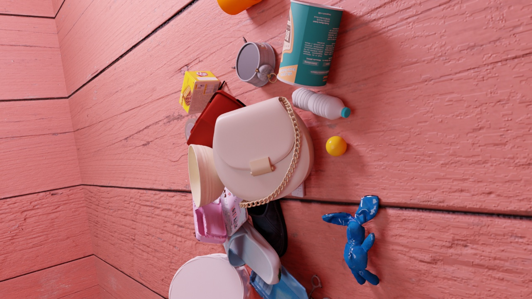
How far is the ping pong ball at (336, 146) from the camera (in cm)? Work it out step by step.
Edge pixels: (325, 146), (347, 146)
Actual size ≈ 4.2 cm
Apparent size = 347 − 325 = 22 px
Focal length ≈ 380 px
Distance from the camera = focal length × actual size / apparent size = 380 × 4.2 / 22 = 72.5 cm
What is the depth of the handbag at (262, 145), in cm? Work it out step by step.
Edge pixels: (215, 169), (311, 138)
Actual size ≈ 21.9 cm
Apparent size = √((311 − 215)² + (169 − 138)²) = 101 px
Distance from the camera = focal length × actual size / apparent size = 380 × 21.9 / 101 = 82.4 cm
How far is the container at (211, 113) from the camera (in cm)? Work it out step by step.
Edge pixels: (229, 94), (188, 145)
Actual size ≈ 17.1 cm
Apparent size = √((229 − 188)² + (145 − 94)²) = 65 px
Distance from the camera = focal length × actual size / apparent size = 380 × 17.1 / 65 = 100.0 cm
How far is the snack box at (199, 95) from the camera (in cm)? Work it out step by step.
Edge pixels: (199, 71), (199, 113)
Actual size ≈ 11.9 cm
Apparent size = 113 − 71 = 42 px
Distance from the camera = focal length × actual size / apparent size = 380 × 11.9 / 42 = 107.7 cm
